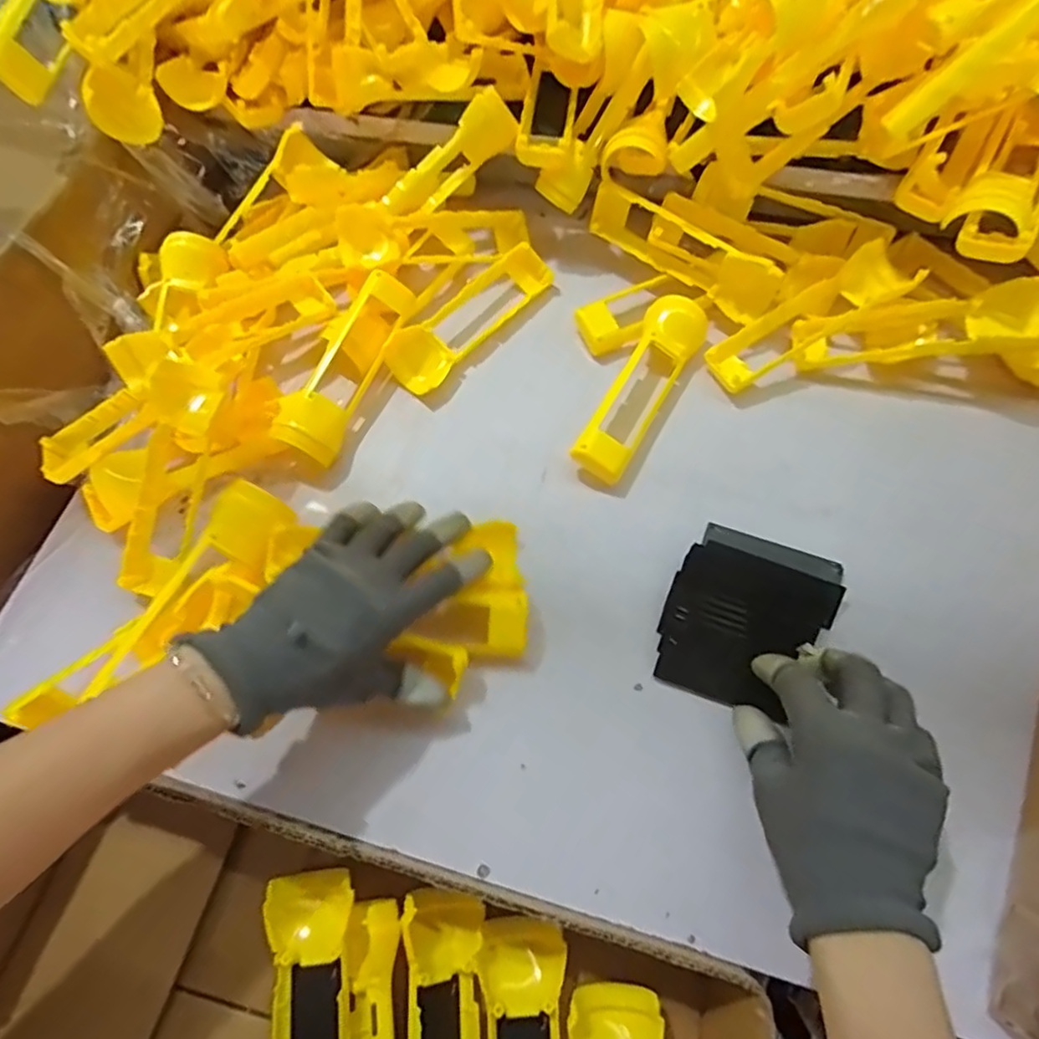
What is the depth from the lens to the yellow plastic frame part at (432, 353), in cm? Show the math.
Edge pixels: (396, 380), (537, 254)
Real size across the line of sight: about 16.0 cm
Apparent size = sqrt((537 - 396)^2 + (380 - 254)^2) = 189 px
Focal length: about 610 px
Distance from the camera = focal length * real size / apparent size = 610 * 16.0 / 189 = 51.6 cm
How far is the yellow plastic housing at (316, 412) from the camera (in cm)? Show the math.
Edge pixels: (388, 273), (296, 450)
Real size across the line of sight: about 15.8 cm
Apparent size = sqrt((388 - 296)^2 + (450 - 273)^2) = 199 px
Distance from the camera = focal length * real size / apparent size = 610 * 15.8 / 199 = 48.4 cm
